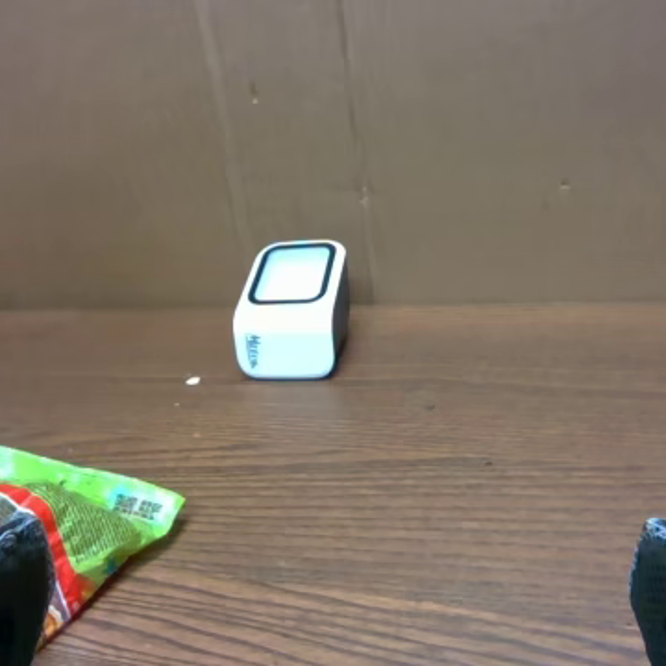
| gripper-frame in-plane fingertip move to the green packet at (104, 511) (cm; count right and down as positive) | [-14.1, 17.5] |
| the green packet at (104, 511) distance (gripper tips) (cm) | 30.6 |
